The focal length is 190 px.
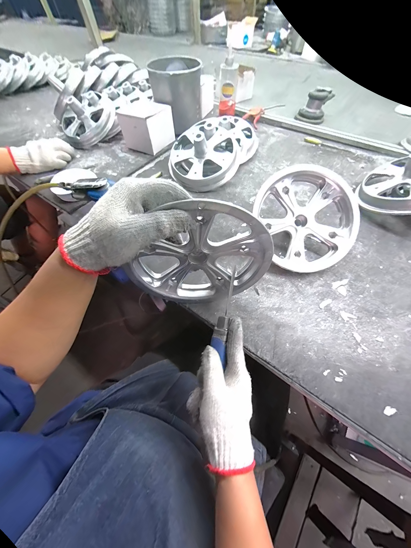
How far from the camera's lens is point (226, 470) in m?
0.22

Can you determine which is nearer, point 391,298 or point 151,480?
point 151,480

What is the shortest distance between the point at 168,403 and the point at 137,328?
0.76 meters

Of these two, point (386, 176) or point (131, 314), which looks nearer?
point (386, 176)

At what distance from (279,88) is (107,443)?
1.44m

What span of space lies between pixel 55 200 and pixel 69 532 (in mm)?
649

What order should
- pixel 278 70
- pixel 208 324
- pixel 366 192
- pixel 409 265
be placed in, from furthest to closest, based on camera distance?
pixel 278 70
pixel 366 192
pixel 409 265
pixel 208 324

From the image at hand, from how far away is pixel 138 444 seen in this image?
0.25 m

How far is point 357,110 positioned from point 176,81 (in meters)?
0.76

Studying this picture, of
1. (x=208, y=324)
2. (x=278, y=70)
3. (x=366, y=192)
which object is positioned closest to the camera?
(x=208, y=324)

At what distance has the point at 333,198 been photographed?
396 mm

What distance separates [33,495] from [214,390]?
197mm

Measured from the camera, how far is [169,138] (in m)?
0.65

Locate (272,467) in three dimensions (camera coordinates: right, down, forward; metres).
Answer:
(0.136, 0.392, 0.380)

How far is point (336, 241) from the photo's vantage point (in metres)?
0.40

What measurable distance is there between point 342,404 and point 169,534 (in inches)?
10.64

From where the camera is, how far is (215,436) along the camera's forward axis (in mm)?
230

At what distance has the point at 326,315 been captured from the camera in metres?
0.35

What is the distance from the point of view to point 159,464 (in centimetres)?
24.1

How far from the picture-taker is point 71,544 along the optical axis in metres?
0.15

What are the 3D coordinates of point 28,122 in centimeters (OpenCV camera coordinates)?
(-74.6, -64.0, 79.0)

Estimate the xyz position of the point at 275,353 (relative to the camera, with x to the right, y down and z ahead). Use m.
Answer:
(0.120, 0.136, 0.321)

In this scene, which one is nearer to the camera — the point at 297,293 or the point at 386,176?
the point at 297,293
